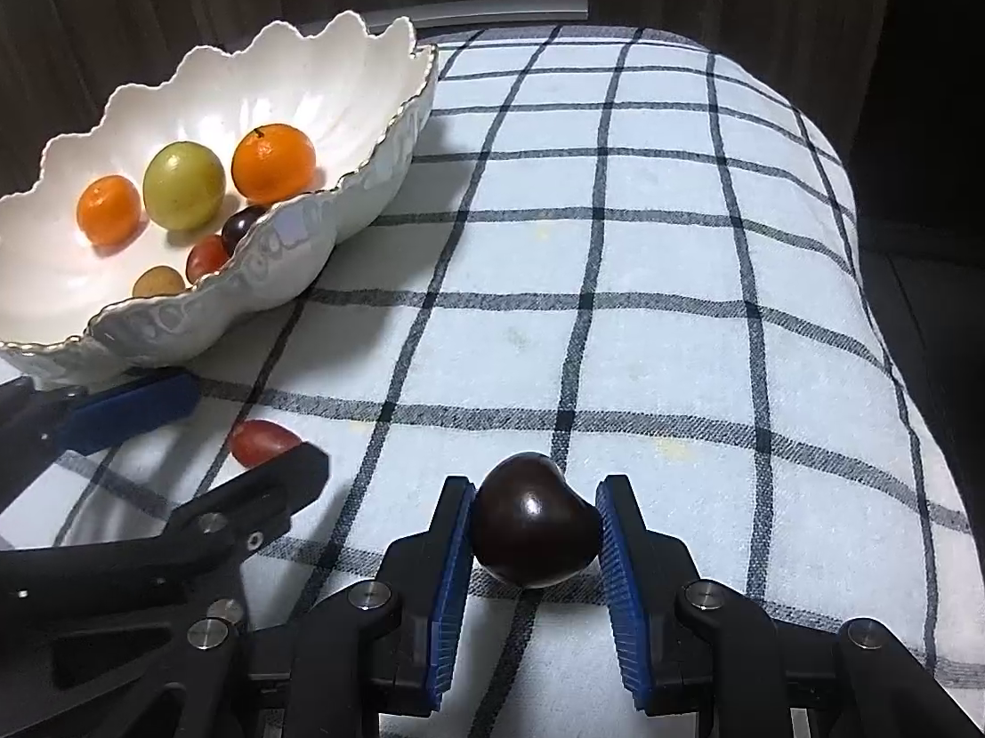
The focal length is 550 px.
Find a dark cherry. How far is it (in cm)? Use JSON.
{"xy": [533, 519], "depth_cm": 10.3}
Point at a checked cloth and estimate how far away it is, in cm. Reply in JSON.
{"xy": [617, 266], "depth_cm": 21.0}
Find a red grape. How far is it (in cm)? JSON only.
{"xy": [263, 441], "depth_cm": 15.8}
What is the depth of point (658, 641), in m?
0.069
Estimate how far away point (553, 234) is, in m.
0.228
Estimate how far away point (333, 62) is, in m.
0.295
